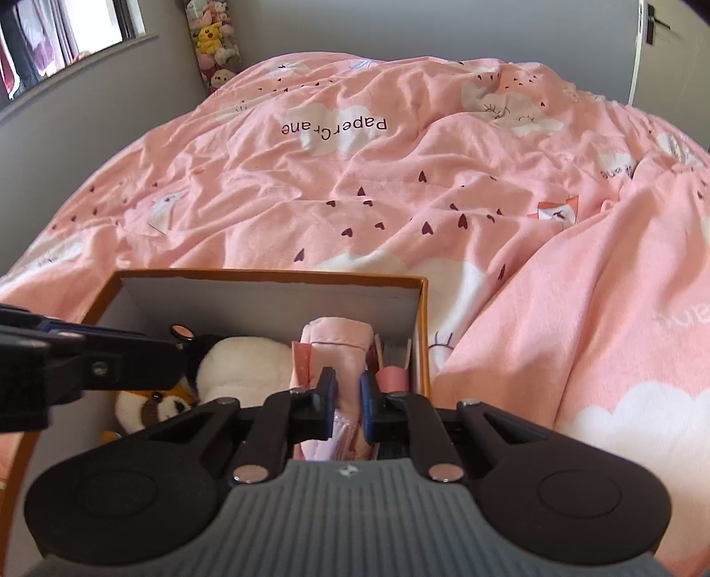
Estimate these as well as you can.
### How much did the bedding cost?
The price of the bedding cannot be determined from the photo.

### If you measured straight from the small panda plush at x=150, y=406 to the white plush toy at x=249, y=360 with a ruler, what would you get in inches?
~3.4 inches

### The white plush toy at x=249, y=360 is less than 11 inches from camera, true?
Yes

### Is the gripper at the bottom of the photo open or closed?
The gripper is slightly open, with a narrow gap between its fingertips.

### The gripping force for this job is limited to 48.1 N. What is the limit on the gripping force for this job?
The gripping force is limited to 48.1 N.

### how far is the pink fabric pouch at x=337, y=350 from the orange-rimmed cardboard box at x=266, y=275 in real life
(Unit: inches)
~2.6 inches

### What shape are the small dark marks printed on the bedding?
The small dark marks are heart-shaped.

### What's the depth to the small panda plush at x=150, y=406 in inches?
~7.6 inches

